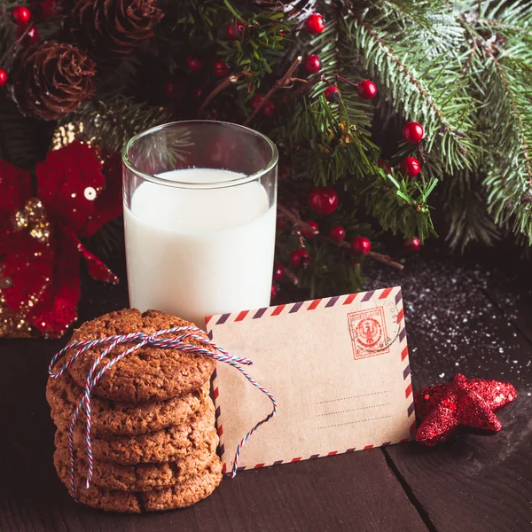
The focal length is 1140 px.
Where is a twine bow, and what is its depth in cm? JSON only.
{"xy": [140, 344], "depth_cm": 48.0}
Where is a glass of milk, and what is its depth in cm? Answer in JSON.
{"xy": [199, 218], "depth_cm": 51.2}
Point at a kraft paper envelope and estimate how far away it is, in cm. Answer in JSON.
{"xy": [314, 379], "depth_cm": 51.9}
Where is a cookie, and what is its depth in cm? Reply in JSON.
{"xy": [146, 497], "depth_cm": 48.4}
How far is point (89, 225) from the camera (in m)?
0.60
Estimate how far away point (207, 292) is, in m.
0.53
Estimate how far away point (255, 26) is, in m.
0.54
